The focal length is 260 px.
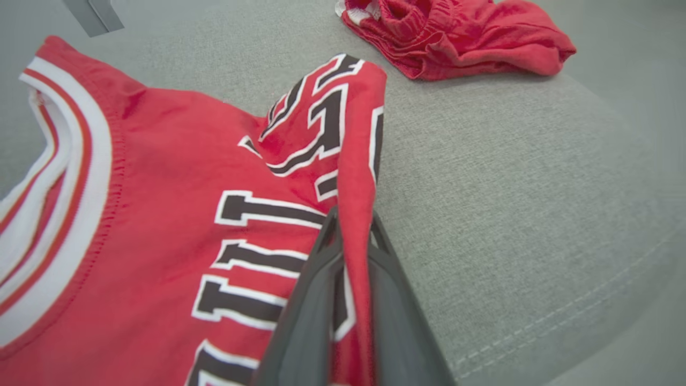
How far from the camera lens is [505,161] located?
0.16 metres

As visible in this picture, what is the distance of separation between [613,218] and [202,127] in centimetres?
21.0

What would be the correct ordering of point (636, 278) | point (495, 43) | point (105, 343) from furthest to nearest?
point (495, 43), point (636, 278), point (105, 343)

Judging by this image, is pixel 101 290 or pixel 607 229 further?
pixel 607 229

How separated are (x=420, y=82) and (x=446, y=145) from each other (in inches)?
2.59

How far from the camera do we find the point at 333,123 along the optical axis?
10.2 cm

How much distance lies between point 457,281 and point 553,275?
0.05m

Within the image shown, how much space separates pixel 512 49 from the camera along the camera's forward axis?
0.642ft

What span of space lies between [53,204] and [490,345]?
0.610ft

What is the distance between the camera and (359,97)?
0.10m

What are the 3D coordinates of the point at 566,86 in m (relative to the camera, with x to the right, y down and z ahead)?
(0.171, -0.079, 0.196)

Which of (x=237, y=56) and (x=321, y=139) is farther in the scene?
(x=237, y=56)

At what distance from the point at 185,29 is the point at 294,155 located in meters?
0.26

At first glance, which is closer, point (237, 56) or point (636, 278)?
point (636, 278)

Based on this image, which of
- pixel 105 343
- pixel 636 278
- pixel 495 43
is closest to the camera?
pixel 105 343

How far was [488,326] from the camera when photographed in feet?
0.36

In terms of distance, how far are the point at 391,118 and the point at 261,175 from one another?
0.352ft

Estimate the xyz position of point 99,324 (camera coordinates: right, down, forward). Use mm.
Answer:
(-85, 47, 88)

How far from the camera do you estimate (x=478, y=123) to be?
176 mm

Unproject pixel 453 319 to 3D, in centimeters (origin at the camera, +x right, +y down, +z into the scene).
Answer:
(4.7, 5.5, 11.0)

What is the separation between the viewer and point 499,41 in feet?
0.64

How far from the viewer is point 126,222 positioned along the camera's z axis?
0.10m

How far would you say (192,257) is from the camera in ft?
0.32
